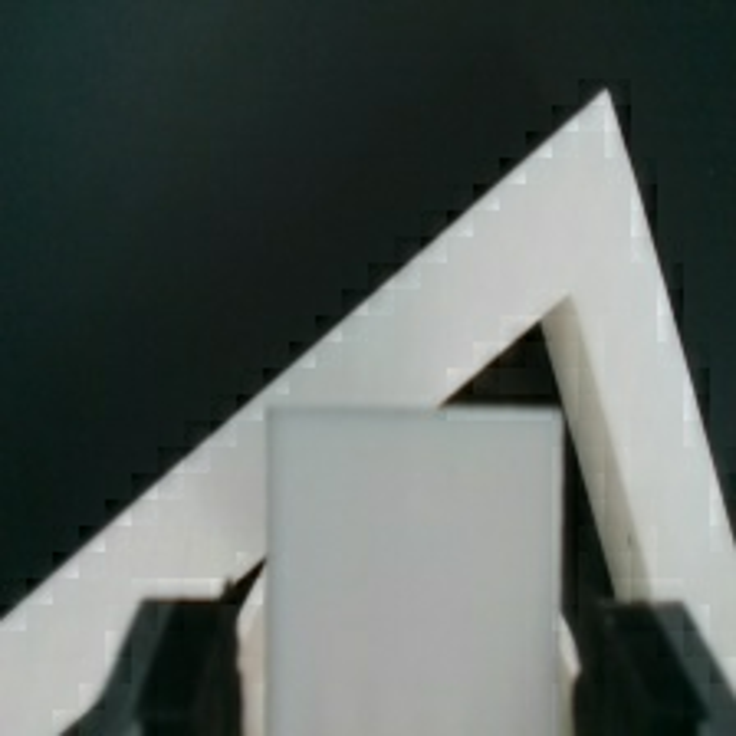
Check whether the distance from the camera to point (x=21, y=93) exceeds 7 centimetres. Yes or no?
yes
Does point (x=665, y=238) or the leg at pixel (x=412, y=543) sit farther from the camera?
point (x=665, y=238)
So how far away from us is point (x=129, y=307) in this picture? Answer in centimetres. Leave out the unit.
15.4
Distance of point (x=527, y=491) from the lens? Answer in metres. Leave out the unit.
0.064
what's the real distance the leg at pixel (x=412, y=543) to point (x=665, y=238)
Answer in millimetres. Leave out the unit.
124
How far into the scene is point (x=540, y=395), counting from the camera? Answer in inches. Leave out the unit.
6.0
